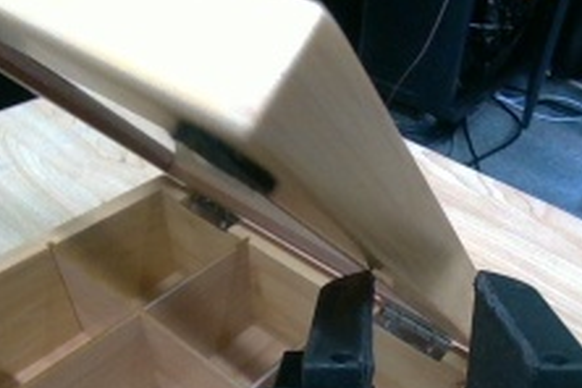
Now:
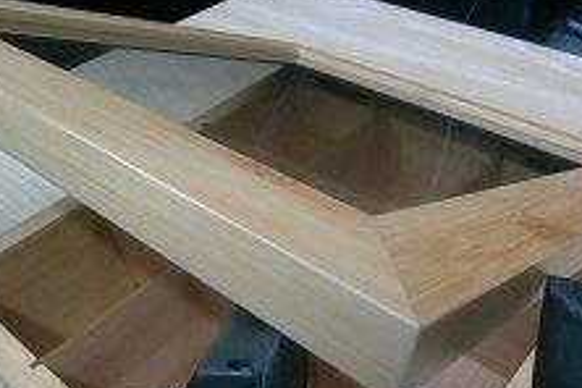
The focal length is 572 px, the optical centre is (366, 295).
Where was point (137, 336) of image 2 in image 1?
out of view
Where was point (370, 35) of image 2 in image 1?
hidden
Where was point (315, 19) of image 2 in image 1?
hidden
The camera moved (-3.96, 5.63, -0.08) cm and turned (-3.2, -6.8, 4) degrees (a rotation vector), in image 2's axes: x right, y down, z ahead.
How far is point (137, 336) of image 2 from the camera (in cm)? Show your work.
In image 1: out of view, so can't triangulate
Depth by eye ≈ 23.6 cm
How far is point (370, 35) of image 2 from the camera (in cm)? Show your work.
In image 1: hidden, so can't triangulate
Depth by eye ≈ 53.3 cm
